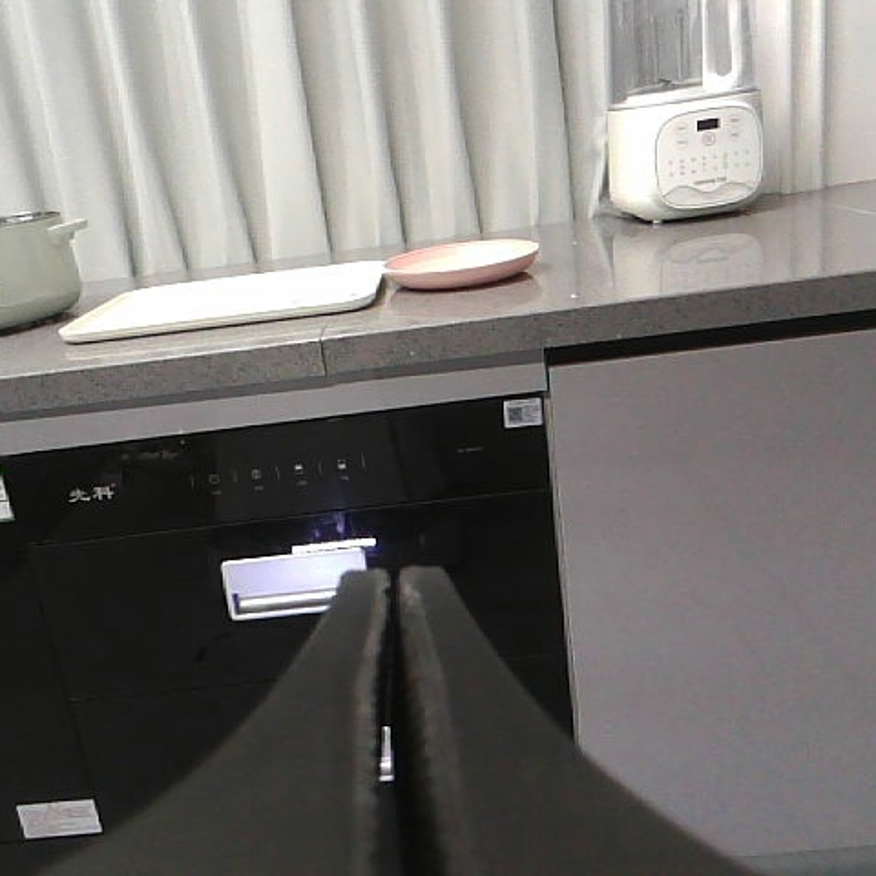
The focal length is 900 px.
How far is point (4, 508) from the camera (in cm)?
101.1
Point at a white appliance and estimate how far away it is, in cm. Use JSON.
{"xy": [685, 141], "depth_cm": 125.5}
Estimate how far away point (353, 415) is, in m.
0.963
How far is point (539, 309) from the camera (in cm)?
92.2
